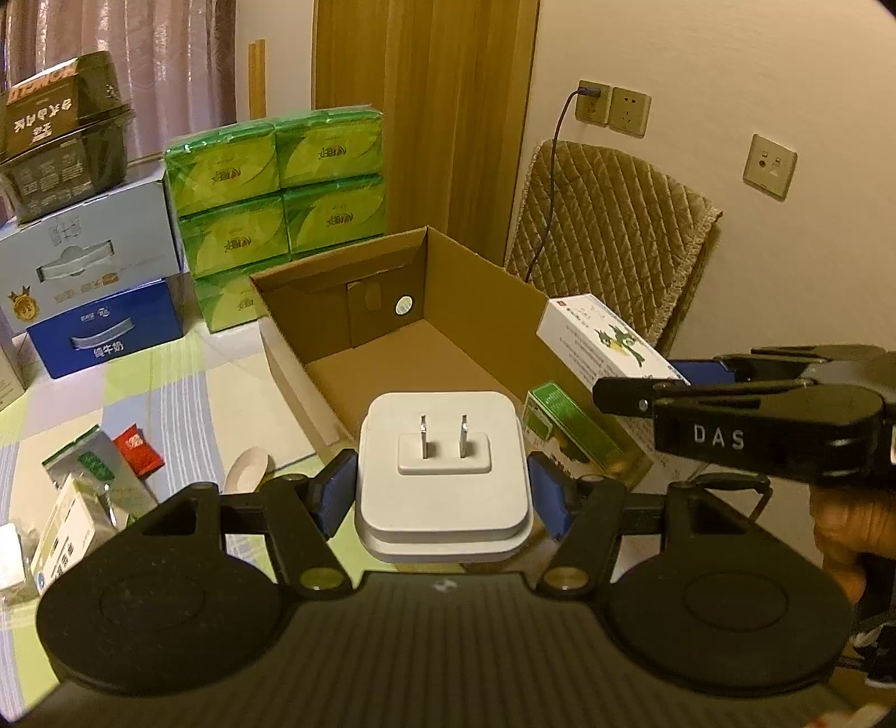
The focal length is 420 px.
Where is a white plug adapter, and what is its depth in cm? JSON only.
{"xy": [443, 476], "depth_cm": 13.1}
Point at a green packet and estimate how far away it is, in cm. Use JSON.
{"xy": [241, 233], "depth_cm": 44.2}
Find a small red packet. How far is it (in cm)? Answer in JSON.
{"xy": [144, 461], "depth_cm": 32.3}
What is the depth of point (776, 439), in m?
0.09
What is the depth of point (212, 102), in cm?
101.6
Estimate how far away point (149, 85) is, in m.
0.86
